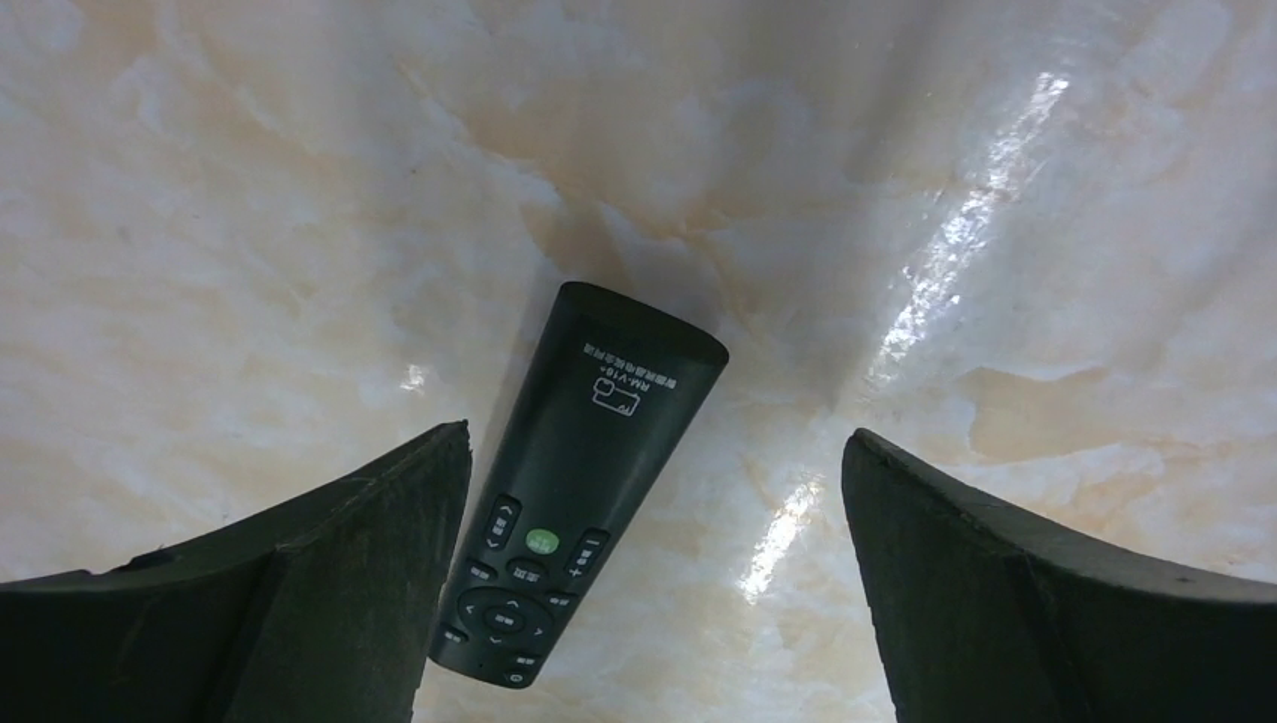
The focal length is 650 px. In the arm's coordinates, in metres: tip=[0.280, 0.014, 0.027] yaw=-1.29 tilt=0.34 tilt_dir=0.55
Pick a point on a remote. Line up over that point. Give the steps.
Remote: pixel (627, 365)
Going straight down, the gripper lands at: (649, 441)
Error right in the image ≈ -0.005 m
Error up in the image ≈ 0.021 m
Image right, in the arm's axes = (cos(yaw), sin(yaw)) = (cos(-1.29), sin(-1.29)) = (0.277, -0.961)
Image up, in the arm's axes = (-sin(yaw), cos(yaw)) = (0.961, 0.277)
Move = error right * image right + error up * image up = -0.005 * (0.277, -0.961) + 0.021 * (0.961, 0.277) = (0.019, 0.011) m
Goal = tip + move = (0.280, 0.014) + (0.019, 0.011) = (0.299, 0.025) m
Distance to move = sqrt(0.019^2 + 0.011^2) = 0.022 m
Lined up before the move (within 0.02 m)? 0.022 >= 0.02, so no
